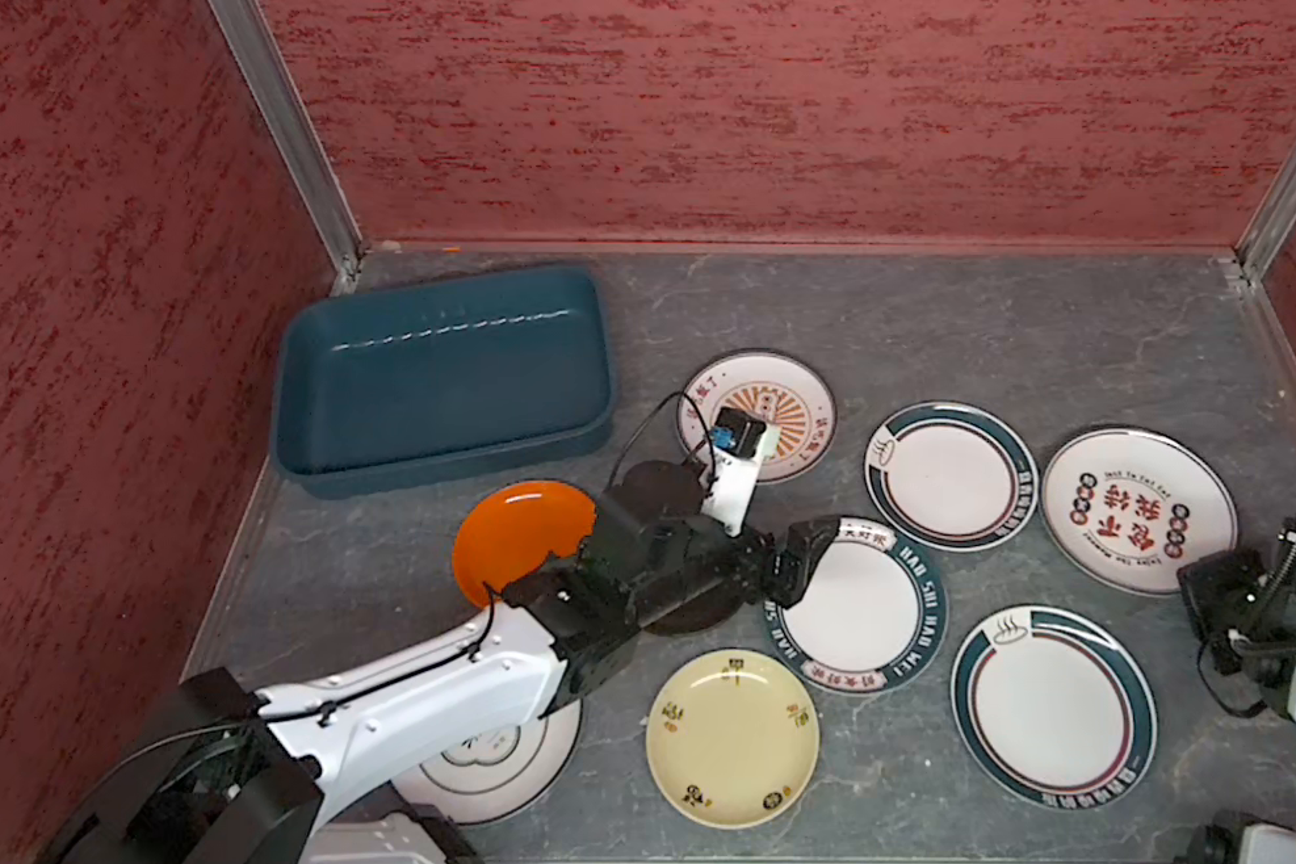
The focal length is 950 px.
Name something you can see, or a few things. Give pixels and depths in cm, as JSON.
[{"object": "large green red rimmed plate", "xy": [1055, 704], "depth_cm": 87.9}, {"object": "small green rimmed plate", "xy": [946, 475], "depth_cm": 102.8}, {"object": "teal plastic bin", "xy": [388, 389], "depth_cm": 108.5}, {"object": "pale yellow plate", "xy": [733, 737], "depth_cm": 84.7}]
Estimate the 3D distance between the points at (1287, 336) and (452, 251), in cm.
109.3
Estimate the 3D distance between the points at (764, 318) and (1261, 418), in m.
0.59
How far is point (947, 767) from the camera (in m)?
0.84
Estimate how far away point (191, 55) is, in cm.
94.7
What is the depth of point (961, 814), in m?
0.81
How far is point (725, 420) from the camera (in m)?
0.72
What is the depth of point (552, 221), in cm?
124.7
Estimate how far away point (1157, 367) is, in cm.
113.6
